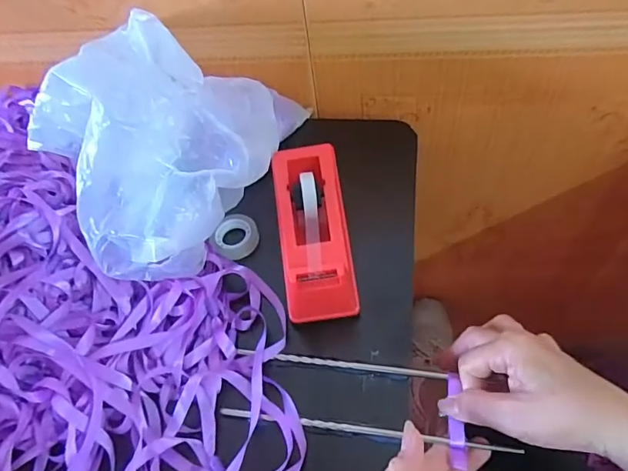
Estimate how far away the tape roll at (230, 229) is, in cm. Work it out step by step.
Endpoints: (251, 218), (222, 256)
Real size ~ 4.7 cm
Size in the image = sqrt((251 - 222)**2 + (256 - 218)**2) = 48 px
Focal length ~ 470 px
Depth = focal length * real size / size in the image = 470 * 4.7 / 48 = 46.0 cm
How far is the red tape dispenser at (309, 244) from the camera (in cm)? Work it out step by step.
Endpoints: (301, 147), (325, 319)
Real size ~ 15.5 cm
Size in the image = sqrt((325 - 301)**2 + (319 - 147)**2) = 174 px
Depth = focal length * real size / size in the image = 470 * 15.5 / 174 = 41.9 cm
